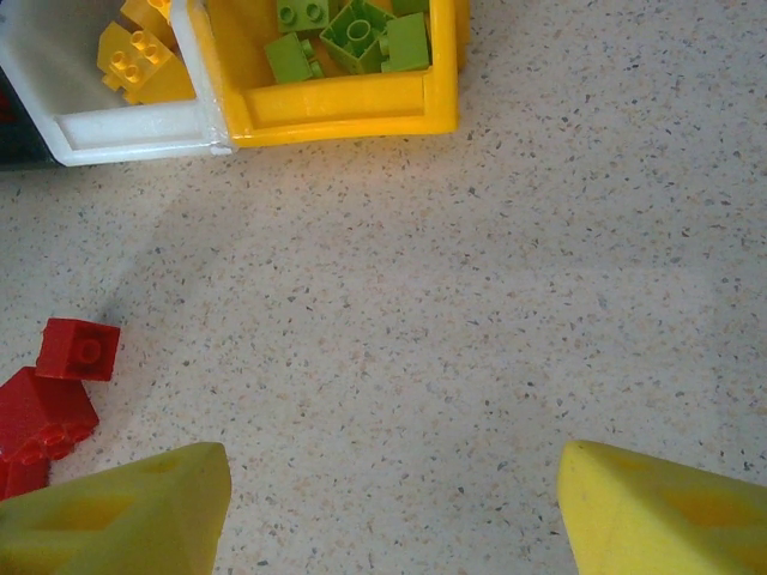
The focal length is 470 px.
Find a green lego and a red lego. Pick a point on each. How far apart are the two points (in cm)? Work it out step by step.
Green lego: pixel (289, 54), depth ≈ 24.5 cm
Red lego: pixel (78, 350), depth ≈ 25.1 cm
Offset in the image plane ≈ 19.4 cm
Depth offset = 25.1 - 24.5 = 0.6 cm
Straight-line distance = √(offset in the image plane² + depth offset²) = √(19.4² + 0.6²) = 19.4 cm
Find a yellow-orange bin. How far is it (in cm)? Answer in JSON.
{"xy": [267, 113], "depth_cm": 23.6}
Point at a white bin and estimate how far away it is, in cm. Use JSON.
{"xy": [86, 122], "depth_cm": 26.4}
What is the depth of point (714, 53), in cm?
22.6
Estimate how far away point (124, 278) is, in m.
0.287
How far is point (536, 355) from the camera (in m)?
0.215
